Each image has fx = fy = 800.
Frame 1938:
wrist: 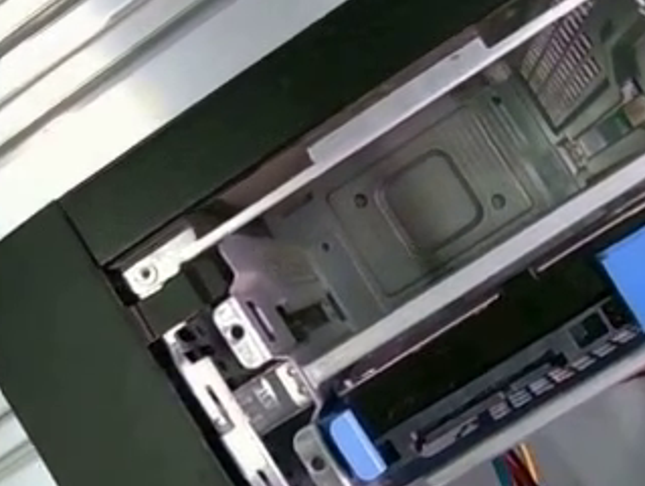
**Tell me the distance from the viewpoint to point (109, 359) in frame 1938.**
17.7 centimetres

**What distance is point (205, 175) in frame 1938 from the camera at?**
17.4 centimetres

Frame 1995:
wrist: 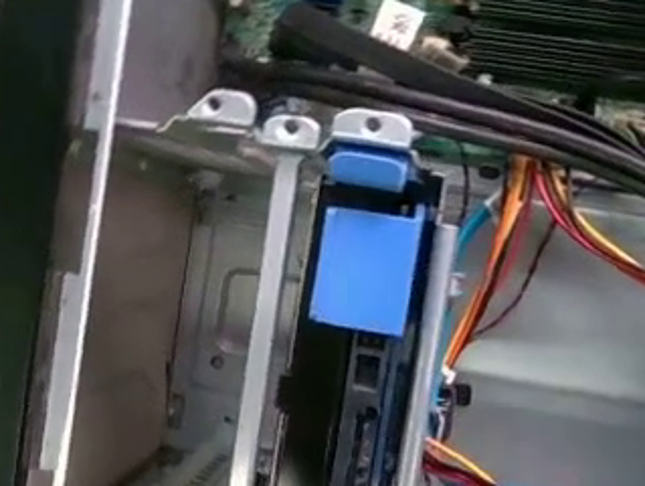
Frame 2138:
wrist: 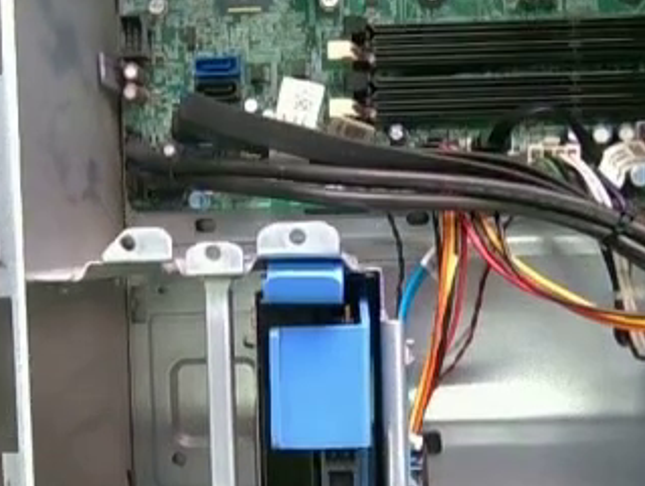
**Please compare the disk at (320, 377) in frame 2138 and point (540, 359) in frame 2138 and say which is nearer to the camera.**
The disk at (320, 377) in frame 2138

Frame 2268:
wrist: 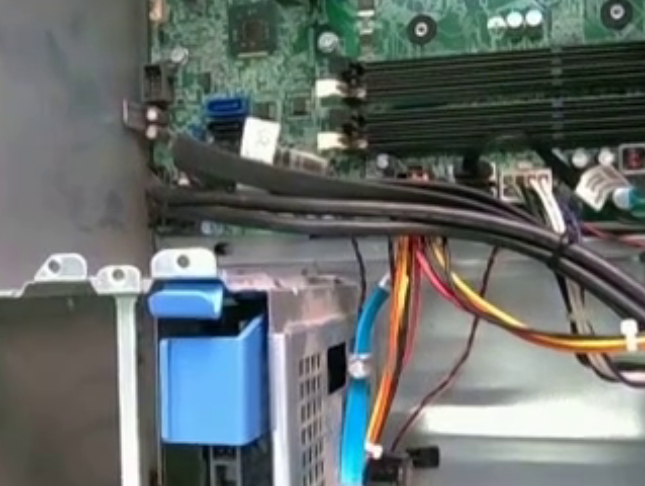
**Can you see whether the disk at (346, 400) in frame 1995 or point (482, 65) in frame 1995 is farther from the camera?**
Point (482, 65) in frame 1995

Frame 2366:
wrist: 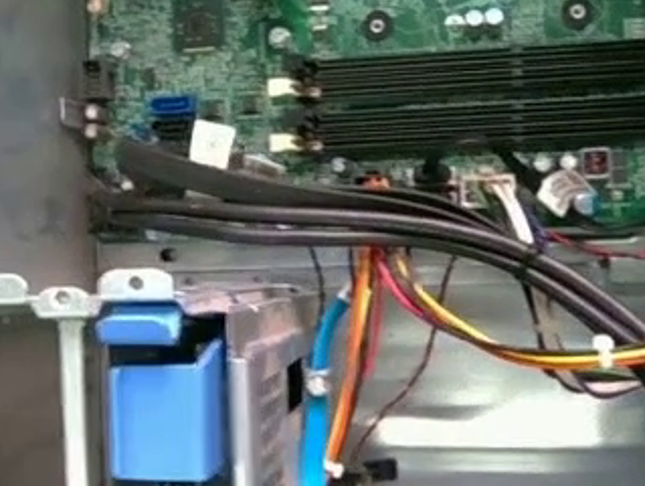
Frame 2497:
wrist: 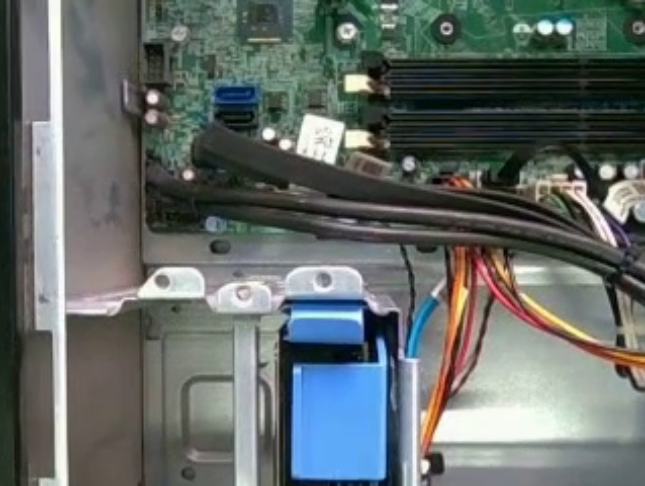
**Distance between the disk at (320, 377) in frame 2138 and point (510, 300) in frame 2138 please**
17.3 centimetres

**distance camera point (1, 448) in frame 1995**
17.0 centimetres

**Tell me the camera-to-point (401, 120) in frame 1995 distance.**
17.5 centimetres

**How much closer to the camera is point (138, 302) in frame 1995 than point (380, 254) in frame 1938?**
6.0 centimetres

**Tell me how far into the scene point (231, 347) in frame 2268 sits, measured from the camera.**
19.5 centimetres

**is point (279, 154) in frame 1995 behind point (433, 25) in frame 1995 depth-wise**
No

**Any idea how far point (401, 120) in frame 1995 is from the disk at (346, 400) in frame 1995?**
6.4 centimetres

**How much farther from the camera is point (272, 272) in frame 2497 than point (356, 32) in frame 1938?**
15.8 centimetres

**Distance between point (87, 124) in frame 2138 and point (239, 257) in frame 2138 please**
13.9 centimetres

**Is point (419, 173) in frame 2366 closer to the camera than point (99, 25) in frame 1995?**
No

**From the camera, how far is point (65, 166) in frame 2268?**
29.5 centimetres

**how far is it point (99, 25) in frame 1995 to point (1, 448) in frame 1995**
9.3 centimetres

